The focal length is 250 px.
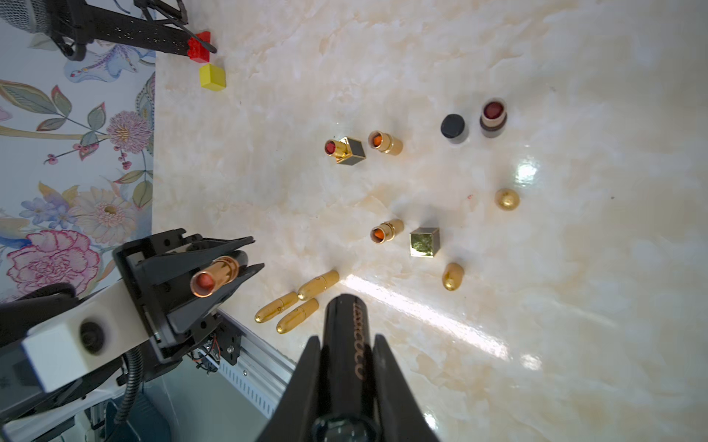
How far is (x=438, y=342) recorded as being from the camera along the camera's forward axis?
0.280 meters

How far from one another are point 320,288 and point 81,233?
620mm

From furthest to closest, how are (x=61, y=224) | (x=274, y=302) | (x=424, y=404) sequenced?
(x=61, y=224)
(x=274, y=302)
(x=424, y=404)

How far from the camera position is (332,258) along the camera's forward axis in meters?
0.347

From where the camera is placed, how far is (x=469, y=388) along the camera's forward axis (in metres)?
0.267

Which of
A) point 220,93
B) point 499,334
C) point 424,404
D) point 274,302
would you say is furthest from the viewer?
point 220,93

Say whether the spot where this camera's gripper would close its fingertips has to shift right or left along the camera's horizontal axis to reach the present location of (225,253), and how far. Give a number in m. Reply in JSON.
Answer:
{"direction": "left", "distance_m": 0.102}

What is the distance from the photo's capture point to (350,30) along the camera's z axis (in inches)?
12.15

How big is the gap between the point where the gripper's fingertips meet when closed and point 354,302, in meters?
0.017

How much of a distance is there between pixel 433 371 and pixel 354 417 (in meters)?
0.271

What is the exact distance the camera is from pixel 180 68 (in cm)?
50.3

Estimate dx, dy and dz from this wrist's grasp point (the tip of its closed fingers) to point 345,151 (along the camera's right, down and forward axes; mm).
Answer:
(-1, -113, 178)

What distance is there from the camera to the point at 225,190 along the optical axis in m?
0.459

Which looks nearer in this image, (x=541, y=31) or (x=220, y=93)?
(x=541, y=31)

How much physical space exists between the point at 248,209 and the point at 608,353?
46.3 centimetres

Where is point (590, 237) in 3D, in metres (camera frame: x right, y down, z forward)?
(0.208, 0.021, 0.209)

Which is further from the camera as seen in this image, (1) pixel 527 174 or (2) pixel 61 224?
(2) pixel 61 224

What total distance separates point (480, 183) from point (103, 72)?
0.757 m

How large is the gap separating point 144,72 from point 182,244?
0.581 metres

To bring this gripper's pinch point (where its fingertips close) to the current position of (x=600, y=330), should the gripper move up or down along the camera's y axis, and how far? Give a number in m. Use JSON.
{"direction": "down", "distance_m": 0.044}

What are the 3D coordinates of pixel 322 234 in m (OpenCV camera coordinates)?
(-0.034, 0.030, 0.353)

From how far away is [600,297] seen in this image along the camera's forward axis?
20.9 centimetres

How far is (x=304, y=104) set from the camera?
1.154 ft

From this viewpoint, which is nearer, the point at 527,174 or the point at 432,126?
the point at 527,174

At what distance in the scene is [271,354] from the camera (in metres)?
0.425

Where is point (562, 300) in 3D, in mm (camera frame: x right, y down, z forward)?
(195, 74, 222)

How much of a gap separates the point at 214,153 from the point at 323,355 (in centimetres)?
47.4
